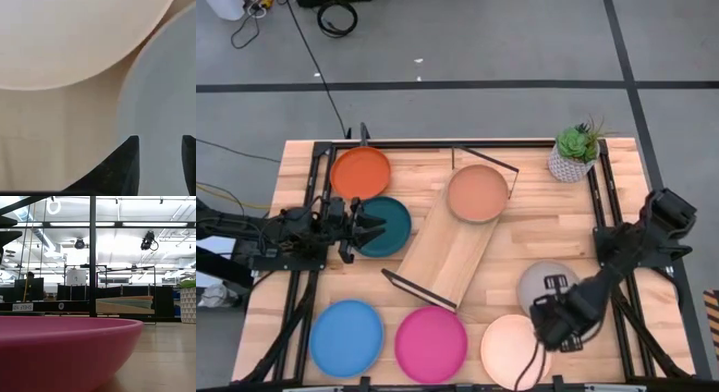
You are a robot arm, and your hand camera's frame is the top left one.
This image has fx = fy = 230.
Prompt: Find the distance between the spot at (9,113) and the camera.
Response: 15.5 centimeters

Prompt: distance camera the spot at (63,172)
Response: 16.5 centimeters

Prompt: How far apart are the spot at (72,116) and the spot at (102,75) in real space, point to point?
Response: 3.4 centimeters

Prompt: Estimate how far from the lens the spot at (86,95) is.
Response: 14.3 centimeters

